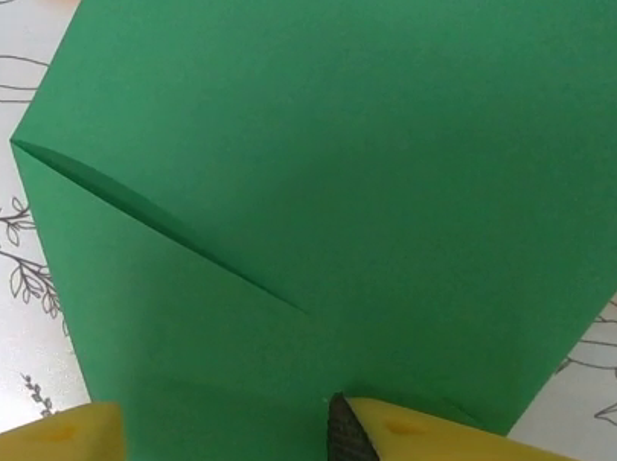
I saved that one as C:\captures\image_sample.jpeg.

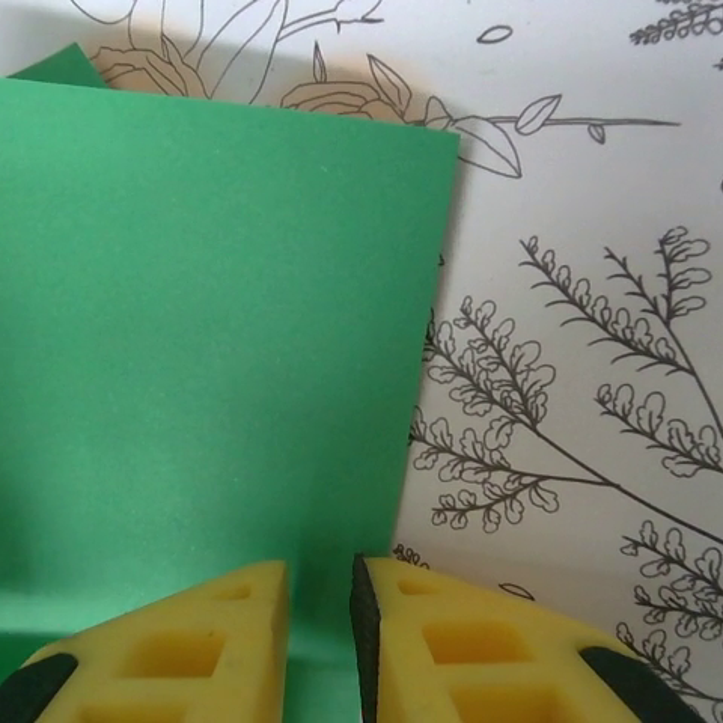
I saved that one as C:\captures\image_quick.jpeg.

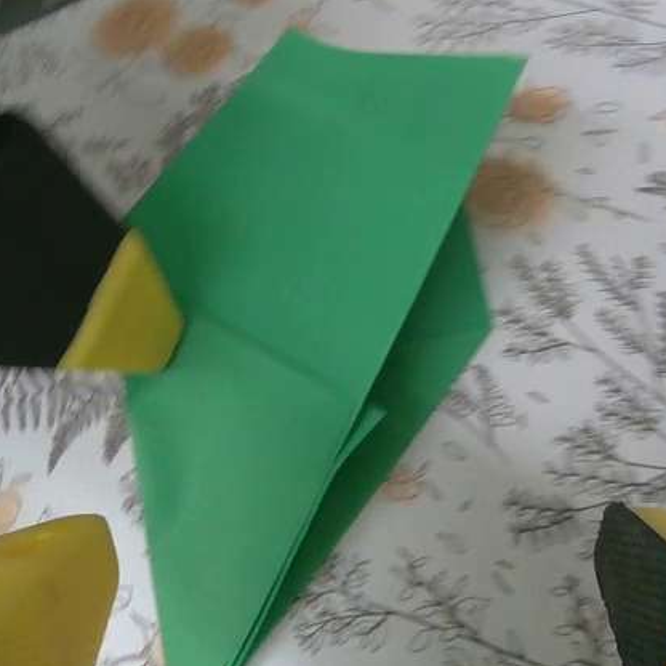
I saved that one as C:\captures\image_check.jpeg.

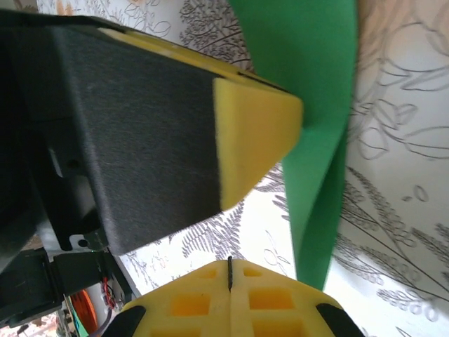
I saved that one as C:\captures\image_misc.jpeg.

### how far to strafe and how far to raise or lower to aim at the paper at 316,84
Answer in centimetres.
2.9 centimetres to the right, 5.8 centimetres up

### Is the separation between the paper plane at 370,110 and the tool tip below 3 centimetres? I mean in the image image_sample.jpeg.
no

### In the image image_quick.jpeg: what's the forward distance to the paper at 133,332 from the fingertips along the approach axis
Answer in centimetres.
about 1.4 centimetres

